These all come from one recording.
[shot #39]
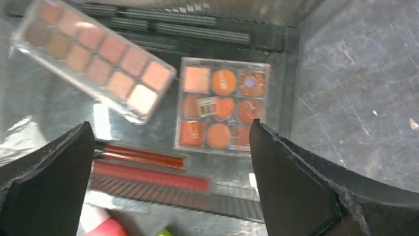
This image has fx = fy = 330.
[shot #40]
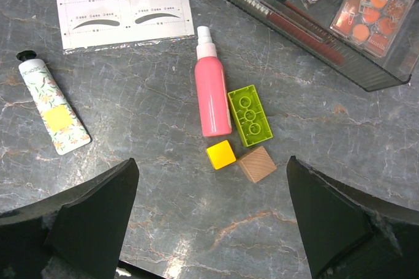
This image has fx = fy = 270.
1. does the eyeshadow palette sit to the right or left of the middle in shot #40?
right
